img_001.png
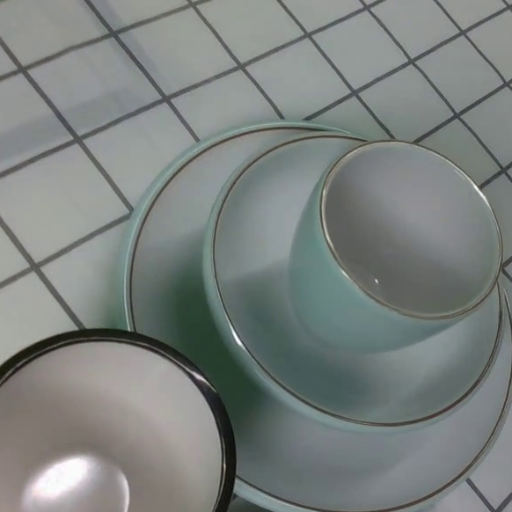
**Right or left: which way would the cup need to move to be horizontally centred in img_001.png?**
Left

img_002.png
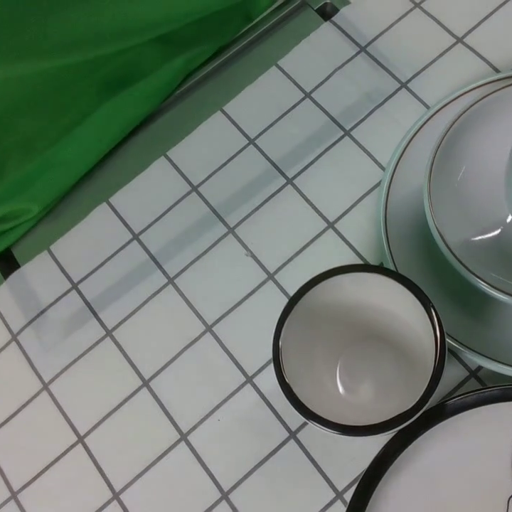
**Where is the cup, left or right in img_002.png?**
Right

